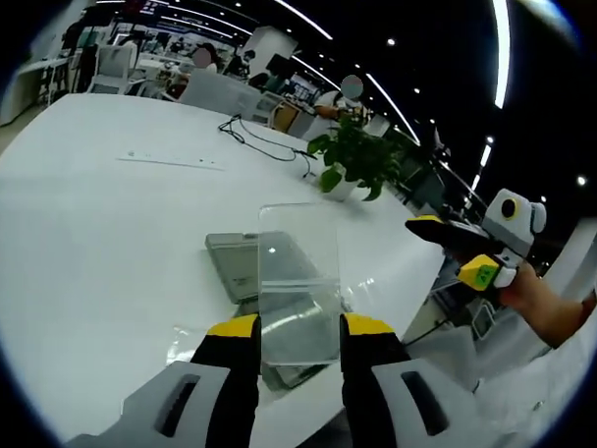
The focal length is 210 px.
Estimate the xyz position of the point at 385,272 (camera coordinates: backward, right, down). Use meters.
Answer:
(-0.558, 0.255, 0.142)

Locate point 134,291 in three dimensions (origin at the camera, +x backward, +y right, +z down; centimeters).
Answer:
(-18.4, -20.2, 8.2)

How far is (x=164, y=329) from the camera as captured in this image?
0.584 feet

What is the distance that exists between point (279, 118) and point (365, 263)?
485.5cm

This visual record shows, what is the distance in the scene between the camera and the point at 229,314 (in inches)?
9.56

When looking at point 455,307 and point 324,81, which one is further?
point 324,81

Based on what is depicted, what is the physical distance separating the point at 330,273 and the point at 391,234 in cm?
81.9

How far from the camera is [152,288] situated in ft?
0.670

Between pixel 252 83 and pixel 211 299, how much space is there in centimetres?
411.9

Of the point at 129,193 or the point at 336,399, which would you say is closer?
the point at 336,399

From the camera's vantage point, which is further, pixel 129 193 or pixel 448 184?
pixel 448 184

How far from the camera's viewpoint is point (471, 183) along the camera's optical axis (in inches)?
149.61

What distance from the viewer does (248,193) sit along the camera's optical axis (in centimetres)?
49.1

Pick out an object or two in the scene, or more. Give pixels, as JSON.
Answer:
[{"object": "clear divider", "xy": [298, 256]}]

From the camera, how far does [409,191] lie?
1.924m

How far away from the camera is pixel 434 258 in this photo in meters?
1.014

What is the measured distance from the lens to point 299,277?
128 millimetres

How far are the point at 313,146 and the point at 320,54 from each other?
18.069 ft
